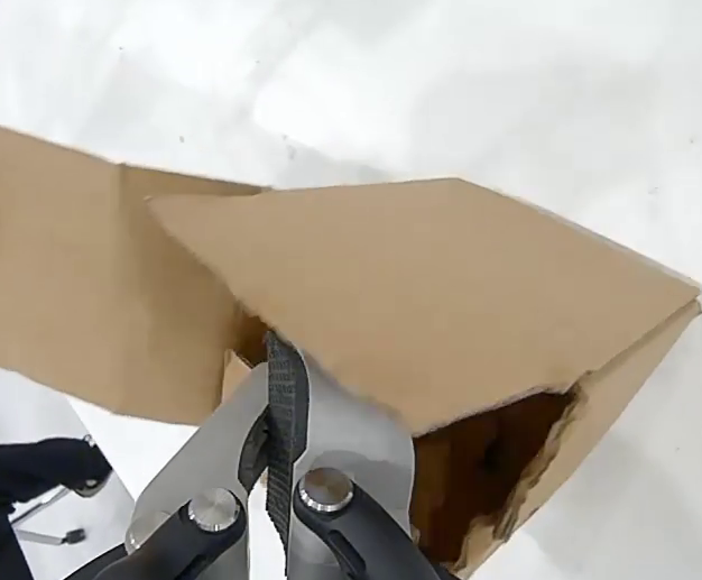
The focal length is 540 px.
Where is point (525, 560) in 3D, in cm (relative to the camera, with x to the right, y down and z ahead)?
(6.0, 9.6, 18.6)

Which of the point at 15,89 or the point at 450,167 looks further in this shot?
the point at 15,89

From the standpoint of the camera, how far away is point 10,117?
17.80 inches

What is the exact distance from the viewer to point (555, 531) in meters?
0.181

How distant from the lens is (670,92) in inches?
6.62

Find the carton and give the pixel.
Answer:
(456,293)

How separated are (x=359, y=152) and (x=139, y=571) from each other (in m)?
0.194

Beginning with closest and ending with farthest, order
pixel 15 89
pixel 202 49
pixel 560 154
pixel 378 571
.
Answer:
pixel 378 571, pixel 560 154, pixel 202 49, pixel 15 89

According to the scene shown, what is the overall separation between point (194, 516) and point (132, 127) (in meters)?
0.318

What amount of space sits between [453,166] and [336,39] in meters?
0.081

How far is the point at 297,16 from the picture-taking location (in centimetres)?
25.4

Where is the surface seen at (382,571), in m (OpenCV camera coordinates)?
(0.003, 0.038, 0.068)

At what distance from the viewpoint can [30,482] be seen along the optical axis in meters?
0.999

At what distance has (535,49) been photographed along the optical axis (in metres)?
0.192

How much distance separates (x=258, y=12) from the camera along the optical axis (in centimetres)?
26.8

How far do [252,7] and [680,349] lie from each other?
0.237 metres

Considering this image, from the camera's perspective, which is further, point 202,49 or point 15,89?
point 15,89

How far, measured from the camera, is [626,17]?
17.6 centimetres
